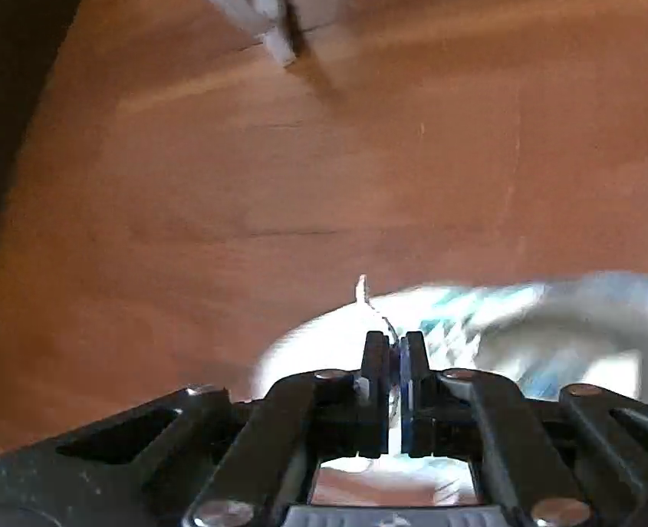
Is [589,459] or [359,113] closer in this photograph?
[589,459]

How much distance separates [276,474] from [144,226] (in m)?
0.416

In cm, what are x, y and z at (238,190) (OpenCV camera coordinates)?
(-6.2, -5.2, 41.1)

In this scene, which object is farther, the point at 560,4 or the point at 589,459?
the point at 560,4

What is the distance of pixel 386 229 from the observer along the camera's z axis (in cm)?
33.4

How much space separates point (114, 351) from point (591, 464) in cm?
40.8

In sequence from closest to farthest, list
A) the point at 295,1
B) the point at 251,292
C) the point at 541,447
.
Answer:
the point at 541,447 < the point at 251,292 < the point at 295,1

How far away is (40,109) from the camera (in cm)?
67.3

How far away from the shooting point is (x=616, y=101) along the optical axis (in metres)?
0.278

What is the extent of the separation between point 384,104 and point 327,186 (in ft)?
0.216

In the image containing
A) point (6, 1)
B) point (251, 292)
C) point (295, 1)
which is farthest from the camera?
point (6, 1)

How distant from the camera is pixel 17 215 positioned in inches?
23.81

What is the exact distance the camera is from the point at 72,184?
21.60 inches

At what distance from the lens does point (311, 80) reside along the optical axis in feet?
1.343

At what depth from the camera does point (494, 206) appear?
0.301 metres

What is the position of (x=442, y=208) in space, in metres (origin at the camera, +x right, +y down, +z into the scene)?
(0.067, -0.031, 0.318)

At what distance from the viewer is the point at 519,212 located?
11.50 inches

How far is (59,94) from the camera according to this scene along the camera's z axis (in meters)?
0.653

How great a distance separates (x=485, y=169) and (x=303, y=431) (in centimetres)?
25.3

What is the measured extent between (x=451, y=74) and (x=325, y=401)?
28.7cm

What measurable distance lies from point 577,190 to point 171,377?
0.943ft

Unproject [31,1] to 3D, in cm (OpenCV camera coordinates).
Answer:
(-44.6, -36.9, 70.5)

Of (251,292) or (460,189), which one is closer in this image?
(460,189)
